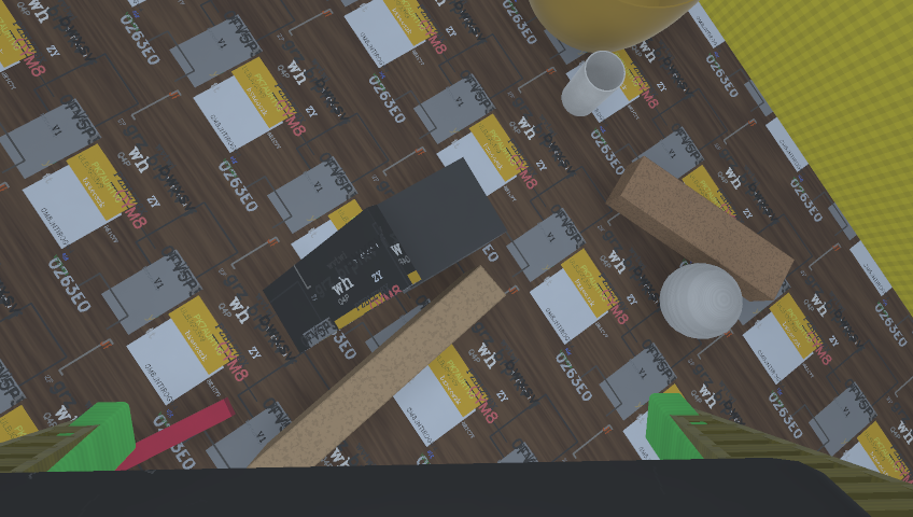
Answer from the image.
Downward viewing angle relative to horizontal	79 deg
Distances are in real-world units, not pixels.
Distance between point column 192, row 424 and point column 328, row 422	0.129 metres
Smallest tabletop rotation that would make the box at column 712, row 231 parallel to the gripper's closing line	33 deg
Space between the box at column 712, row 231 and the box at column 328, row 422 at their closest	0.147 metres
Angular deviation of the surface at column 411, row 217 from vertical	90 deg
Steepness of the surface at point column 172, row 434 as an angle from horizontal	0 deg
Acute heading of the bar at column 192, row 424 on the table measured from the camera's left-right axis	27 deg
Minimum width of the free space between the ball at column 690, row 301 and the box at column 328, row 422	0.154 metres
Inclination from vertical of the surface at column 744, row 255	90 deg
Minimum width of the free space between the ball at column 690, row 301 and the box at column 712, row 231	0.007 metres
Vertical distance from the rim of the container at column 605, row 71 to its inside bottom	0.055 metres
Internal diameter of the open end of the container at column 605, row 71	0.035 metres
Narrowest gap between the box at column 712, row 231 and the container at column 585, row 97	0.061 metres
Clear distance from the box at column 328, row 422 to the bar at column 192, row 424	0.035 metres
